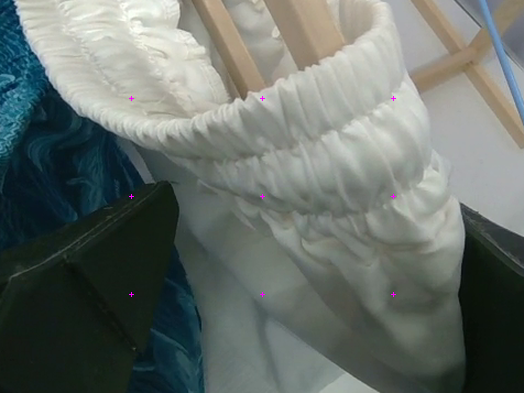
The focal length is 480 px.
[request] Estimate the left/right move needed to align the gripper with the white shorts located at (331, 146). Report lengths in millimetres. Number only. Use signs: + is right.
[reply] 9
